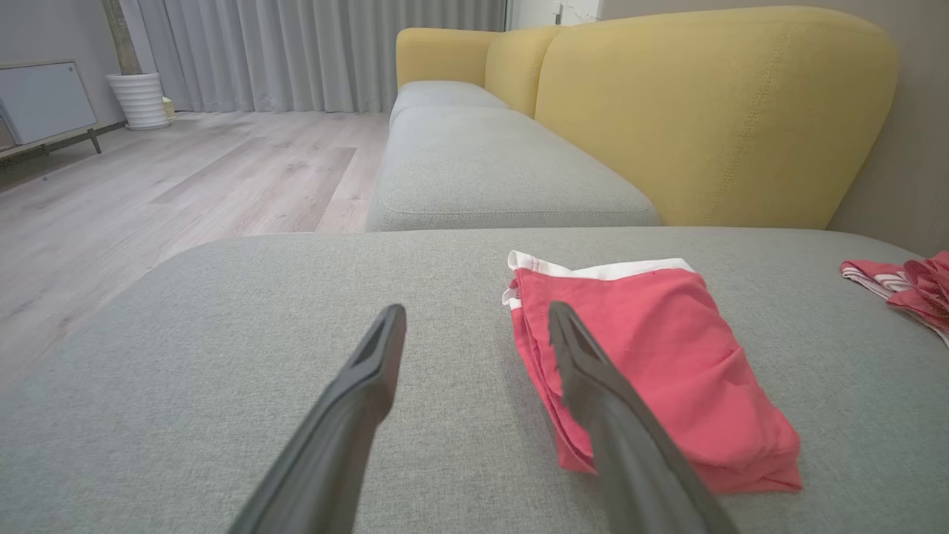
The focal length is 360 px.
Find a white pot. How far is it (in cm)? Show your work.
Pixel: (136, 87)
Edge pixels: (121, 104), (161, 94)
Apparent span = sqrt((161 - 121)^2 + (104 - 94)^2) = 41 px
Physical span ≈ 27.0 cm
Distance from the camera = focal length * physical span / apparent span = 360 * 27.0 / 41 = 237.1 cm
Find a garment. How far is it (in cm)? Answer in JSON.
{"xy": [640, 301], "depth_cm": 24.3}
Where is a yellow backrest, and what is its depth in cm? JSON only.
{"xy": [519, 47], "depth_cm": 171.9}
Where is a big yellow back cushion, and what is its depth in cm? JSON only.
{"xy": [723, 102], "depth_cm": 59.6}
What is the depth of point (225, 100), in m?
3.211
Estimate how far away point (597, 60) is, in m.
1.013
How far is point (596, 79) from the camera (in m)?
1.019
